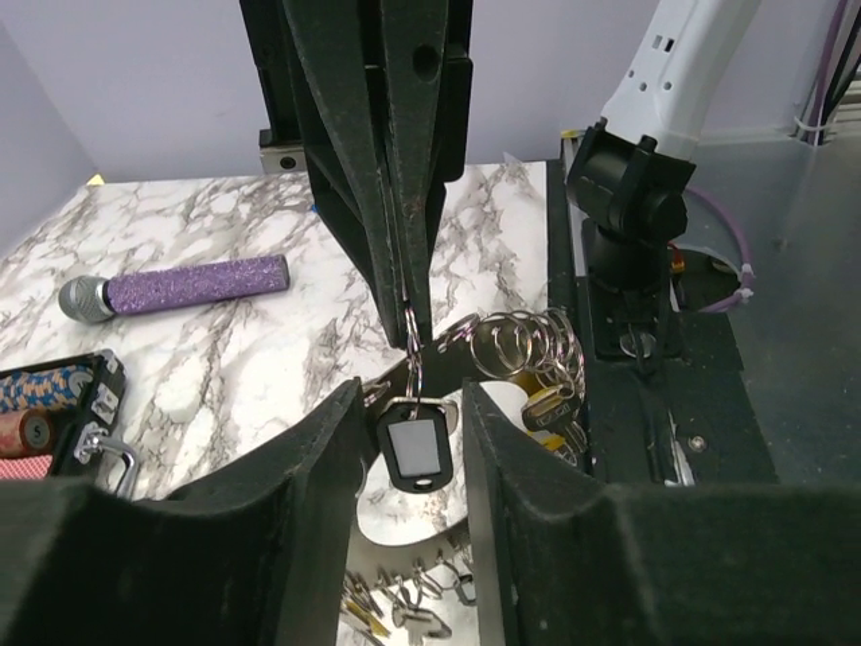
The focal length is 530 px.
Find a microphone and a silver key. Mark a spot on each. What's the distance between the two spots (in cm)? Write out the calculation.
Microphone: at (90, 299), depth ≈ 54.1 cm
Silver key: at (423, 625), depth ≈ 31.9 cm
Difference across the image ≈ 40.8 cm
Depth difference = 54.1 - 31.9 = 22.2 cm
Total distance = √(difference across the image² + depth difference²) = √(40.8² + 22.2²) = 46.4 cm
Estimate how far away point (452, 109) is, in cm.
19.0
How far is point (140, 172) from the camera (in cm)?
85.1
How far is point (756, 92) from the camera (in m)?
0.633
